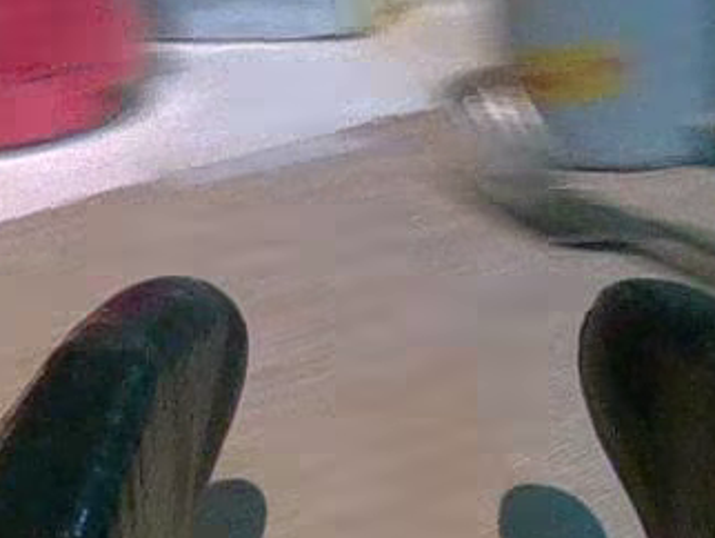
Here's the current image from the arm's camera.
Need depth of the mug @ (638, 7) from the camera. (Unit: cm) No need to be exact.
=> 23 cm
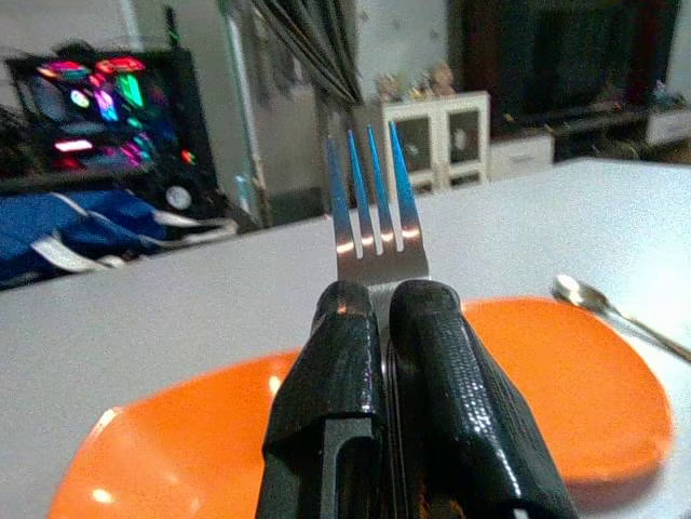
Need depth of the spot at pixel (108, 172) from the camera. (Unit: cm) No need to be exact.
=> 100 cm
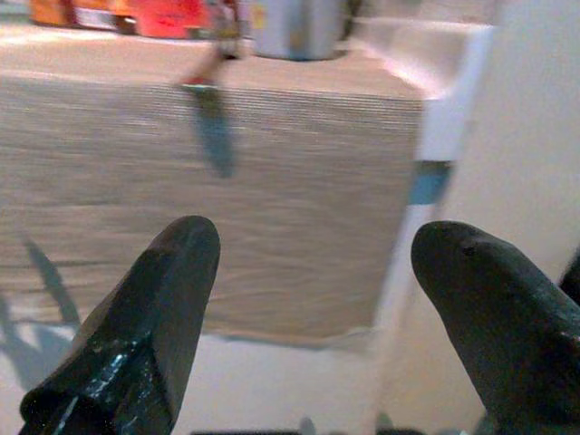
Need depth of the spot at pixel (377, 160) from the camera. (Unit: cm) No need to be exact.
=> 22 cm
